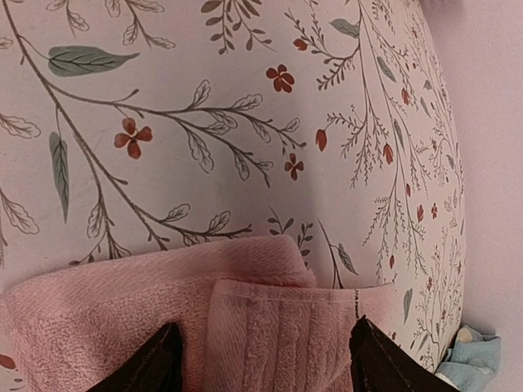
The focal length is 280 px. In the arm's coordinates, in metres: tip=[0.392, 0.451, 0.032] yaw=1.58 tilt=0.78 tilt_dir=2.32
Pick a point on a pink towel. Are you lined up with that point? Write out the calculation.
Pink towel: at (245, 318)
Spot straight below the gripper: (266, 336)
Gap right in the picture ≈ -0.007 m
Gap up in the picture ≈ 0.008 m
Picture right, in the arm's axes = (cos(yaw), sin(yaw)) = (cos(1.58), sin(1.58)) = (-0.009, 1.000)
Picture up, in the arm's axes = (-sin(yaw), cos(yaw)) = (-1.000, -0.009)
Move = gap right * picture right + gap up * picture up = -0.007 * (-0.009, 1.000) + 0.008 * (-1.000, -0.009) = (-0.008, -0.007) m
New position = tip + move = (0.392, 0.451) + (-0.008, -0.007) = (0.384, 0.444) m
Distance to move = sqrt((-0.008)^2 + (-0.007)^2) = 0.011 m
Lined up (within 0.02 m)? 0.011 < 0.02, so yes
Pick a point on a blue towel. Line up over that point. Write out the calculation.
Blue towel: at (469, 359)
Spot straight below the gripper: (266, 336)
Gap right in the picture ≈ 0.335 m
Gap up in the picture ≈ -0.176 m
Picture right, in the arm's axes = (cos(yaw), sin(yaw)) = (cos(1.58), sin(1.58)) = (-0.009, 1.000)
Picture up, in the arm's axes = (-sin(yaw), cos(yaw)) = (-1.000, -0.009)
Move = gap right * picture right + gap up * picture up = 0.335 * (-0.009, 1.000) + (-0.176) * (-1.000, -0.009) = (0.173, 0.337) m
New position = tip + move = (0.392, 0.451) + (0.173, 0.337) = (0.565, 0.788) m
Distance to move = sqrt(0.173^2 + 0.337^2) = 0.379 m
Already lined up (within 0.02 m)? 0.379 >= 0.02, so no
